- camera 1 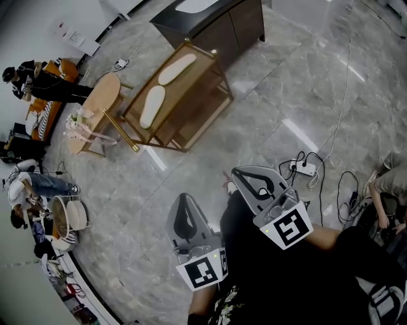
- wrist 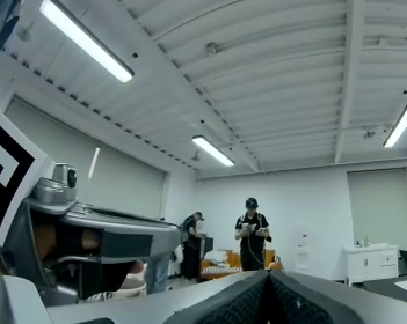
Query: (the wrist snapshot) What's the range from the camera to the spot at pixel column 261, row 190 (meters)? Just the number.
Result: 3.97
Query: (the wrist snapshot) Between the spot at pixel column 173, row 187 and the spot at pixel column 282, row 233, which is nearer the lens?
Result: spot at pixel column 282, row 233
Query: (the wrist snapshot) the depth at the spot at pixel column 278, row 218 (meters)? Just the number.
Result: 3.47
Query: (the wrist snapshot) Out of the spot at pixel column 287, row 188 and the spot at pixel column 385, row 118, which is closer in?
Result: spot at pixel column 385, row 118
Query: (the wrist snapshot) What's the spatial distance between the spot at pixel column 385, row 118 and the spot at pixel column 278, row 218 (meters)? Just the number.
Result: 2.89
